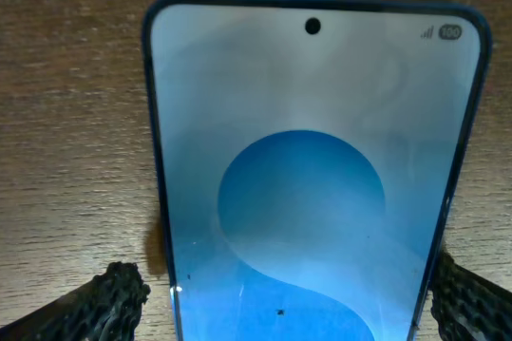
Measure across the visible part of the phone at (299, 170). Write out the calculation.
Real size ~ 8.1 cm
Edge pixels: (158, 170), (459, 170)
Size in pixels = 459 - 158 = 301 px
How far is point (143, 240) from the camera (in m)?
0.098
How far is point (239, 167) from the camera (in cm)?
8.0
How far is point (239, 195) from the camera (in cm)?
8.3
